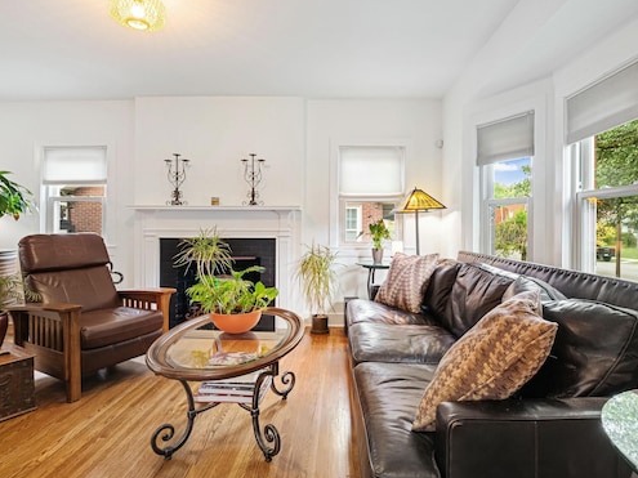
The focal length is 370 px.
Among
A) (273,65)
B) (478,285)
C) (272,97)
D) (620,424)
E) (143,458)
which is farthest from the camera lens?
(272,97)

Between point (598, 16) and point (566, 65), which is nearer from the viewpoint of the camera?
point (598, 16)

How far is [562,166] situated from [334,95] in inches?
95.8

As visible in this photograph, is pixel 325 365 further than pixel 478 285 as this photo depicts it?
Yes

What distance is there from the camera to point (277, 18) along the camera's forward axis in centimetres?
262

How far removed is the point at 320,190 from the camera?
14.0ft

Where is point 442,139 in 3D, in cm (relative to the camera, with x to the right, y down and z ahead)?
(143, -114, 419)

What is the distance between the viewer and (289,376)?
266 cm

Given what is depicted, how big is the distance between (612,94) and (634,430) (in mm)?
2233

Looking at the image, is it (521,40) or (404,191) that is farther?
(404,191)

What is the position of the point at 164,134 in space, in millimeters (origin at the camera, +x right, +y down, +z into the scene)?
(-1765, -1194, 4246)

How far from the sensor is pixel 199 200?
424cm

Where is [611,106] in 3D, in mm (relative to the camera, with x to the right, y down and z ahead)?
(1811, -821, 2220)

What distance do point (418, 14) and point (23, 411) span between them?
11.7 ft

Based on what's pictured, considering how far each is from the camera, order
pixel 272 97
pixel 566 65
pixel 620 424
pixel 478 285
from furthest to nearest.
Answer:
pixel 272 97 → pixel 566 65 → pixel 478 285 → pixel 620 424

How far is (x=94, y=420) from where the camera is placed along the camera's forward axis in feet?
6.97

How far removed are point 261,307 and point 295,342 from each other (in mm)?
343

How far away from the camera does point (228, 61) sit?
331 centimetres

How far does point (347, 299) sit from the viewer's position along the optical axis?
360 cm

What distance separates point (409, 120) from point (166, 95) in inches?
109

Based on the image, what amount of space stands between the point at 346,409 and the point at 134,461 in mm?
1148

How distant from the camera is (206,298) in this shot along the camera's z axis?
2040 mm

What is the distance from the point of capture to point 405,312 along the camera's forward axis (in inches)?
109
